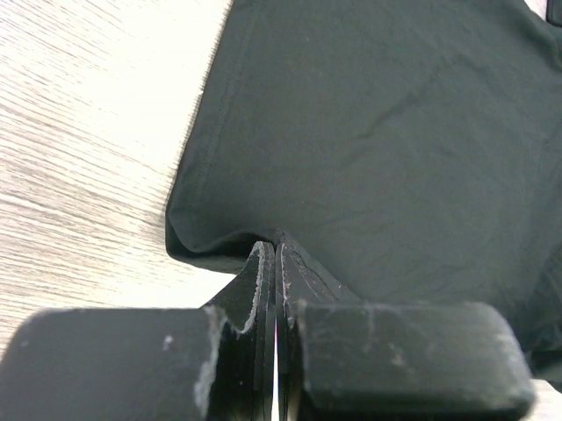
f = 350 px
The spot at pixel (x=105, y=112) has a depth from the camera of 19 cm.
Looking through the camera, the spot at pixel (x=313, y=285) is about 10 cm away.
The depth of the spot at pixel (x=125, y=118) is 19 cm.
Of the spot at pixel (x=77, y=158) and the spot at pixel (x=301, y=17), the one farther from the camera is the spot at pixel (x=301, y=17).
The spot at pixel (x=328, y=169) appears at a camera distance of 27 cm.
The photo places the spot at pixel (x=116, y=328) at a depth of 3 cm.
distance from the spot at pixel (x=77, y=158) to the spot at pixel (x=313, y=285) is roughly 15 cm
